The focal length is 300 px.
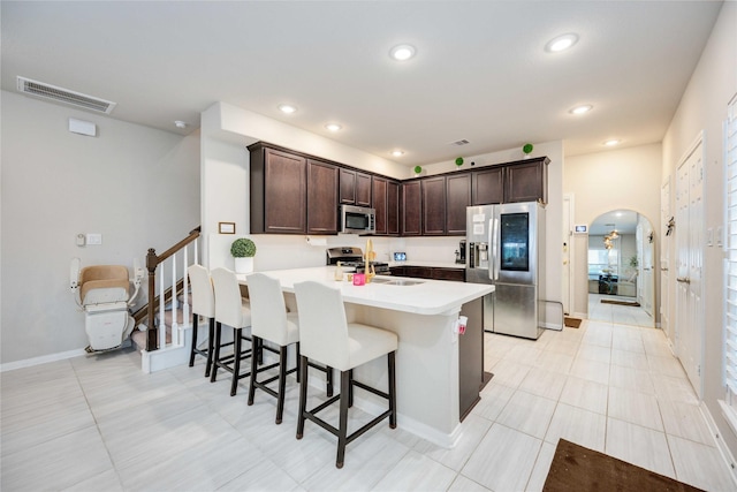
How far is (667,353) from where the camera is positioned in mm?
3418

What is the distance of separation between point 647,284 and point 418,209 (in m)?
4.16

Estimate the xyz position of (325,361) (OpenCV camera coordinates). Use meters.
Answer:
(-0.25, 0.68, 1.79)

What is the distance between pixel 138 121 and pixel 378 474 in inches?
176

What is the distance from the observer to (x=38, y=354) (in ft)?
10.4

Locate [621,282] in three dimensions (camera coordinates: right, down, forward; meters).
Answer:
(5.41, 0.79, 6.52)

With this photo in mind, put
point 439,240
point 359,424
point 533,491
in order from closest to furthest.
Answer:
point 533,491 < point 359,424 < point 439,240

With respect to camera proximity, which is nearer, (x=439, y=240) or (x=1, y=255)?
(x=1, y=255)

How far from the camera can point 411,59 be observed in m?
2.40

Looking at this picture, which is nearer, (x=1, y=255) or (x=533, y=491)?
(x=533, y=491)

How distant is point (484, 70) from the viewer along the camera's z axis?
2.56 metres

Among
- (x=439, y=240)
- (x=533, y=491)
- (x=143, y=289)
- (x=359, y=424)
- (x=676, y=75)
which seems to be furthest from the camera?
(x=439, y=240)

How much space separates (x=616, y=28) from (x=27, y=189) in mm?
5361

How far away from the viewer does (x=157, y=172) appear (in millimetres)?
4004

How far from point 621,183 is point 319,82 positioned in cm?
488

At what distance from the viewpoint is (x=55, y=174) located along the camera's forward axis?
10.8 ft

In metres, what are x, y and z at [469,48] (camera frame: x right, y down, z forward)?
(0.75, -1.47, 2.27)

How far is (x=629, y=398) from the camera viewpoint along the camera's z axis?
2.45m

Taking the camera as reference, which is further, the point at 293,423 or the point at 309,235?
the point at 309,235

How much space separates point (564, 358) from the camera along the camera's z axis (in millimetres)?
3293

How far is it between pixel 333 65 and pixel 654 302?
5630 millimetres

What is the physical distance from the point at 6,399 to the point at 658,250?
767 centimetres

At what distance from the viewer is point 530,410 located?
227cm
